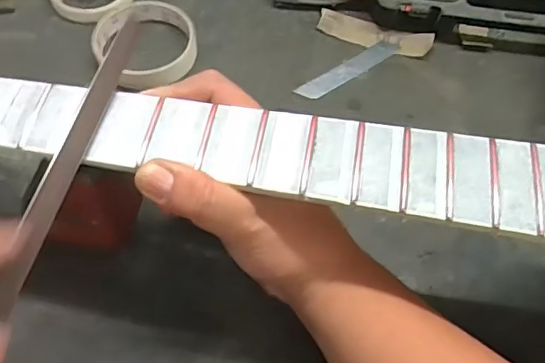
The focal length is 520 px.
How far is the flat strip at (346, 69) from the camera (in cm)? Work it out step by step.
Edge pixels: (300, 95), (396, 43)
Real size ~ 9.3 cm
Size in the image = sqrt((396 - 300)**2 + (95 - 43)**2) = 109 px
Depth = focal length * real size / size in the image = 520 * 9.3 / 109 = 44.4 cm
